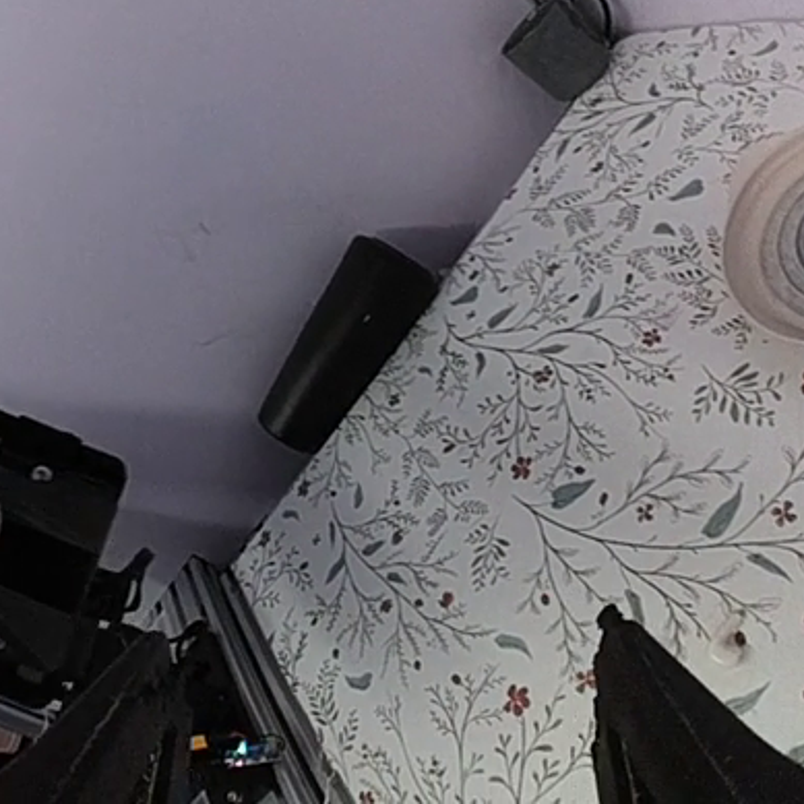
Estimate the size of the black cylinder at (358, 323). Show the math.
Actual size ≈ 21.4 cm
Opposite edges: (283, 442), (403, 254)
Apparent size = √((403 - 283)² + (442 - 254)²) = 223 px
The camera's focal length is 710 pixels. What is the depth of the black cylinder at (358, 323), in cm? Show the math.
Depth = focal length · actual size / apparent size = 710 · 21.4 / 223 = 68.1 cm
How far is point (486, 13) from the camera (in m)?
0.730
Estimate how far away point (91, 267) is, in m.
0.621
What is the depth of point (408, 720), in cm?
40.3
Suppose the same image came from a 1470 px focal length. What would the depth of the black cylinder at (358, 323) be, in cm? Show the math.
Depth = focal length · actual size / apparent size = 1470 · 21.4 / 223 = 141.1 cm
